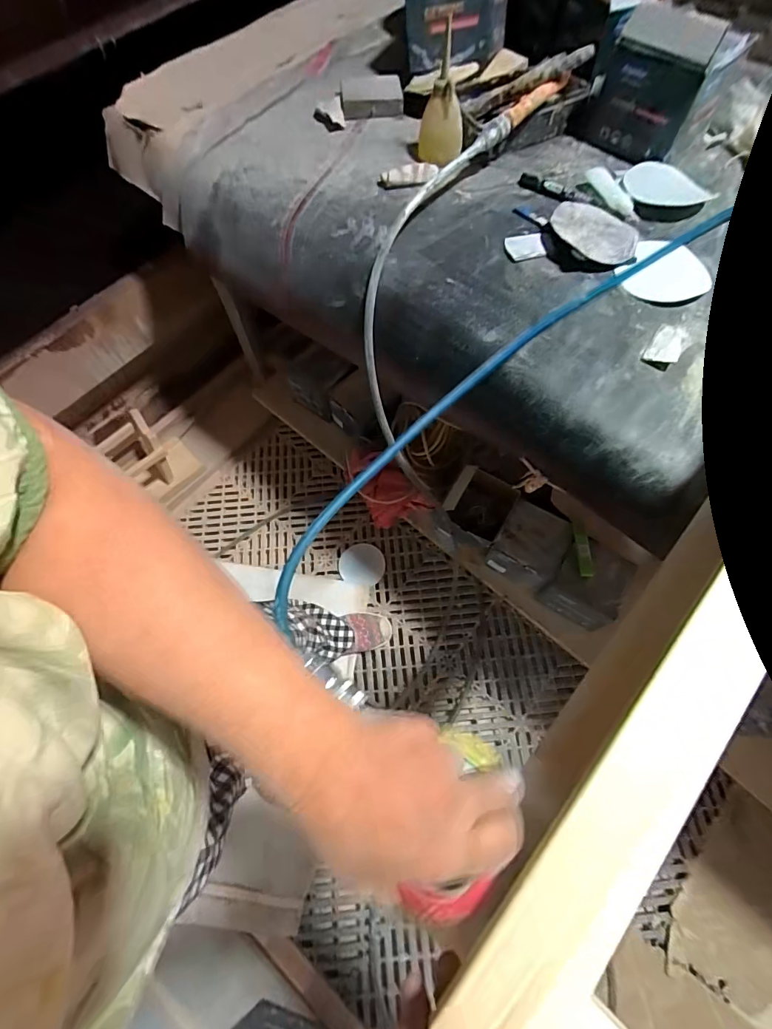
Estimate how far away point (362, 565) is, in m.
1.141
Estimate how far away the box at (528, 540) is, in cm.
92.3
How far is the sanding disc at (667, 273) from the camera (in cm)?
54.3
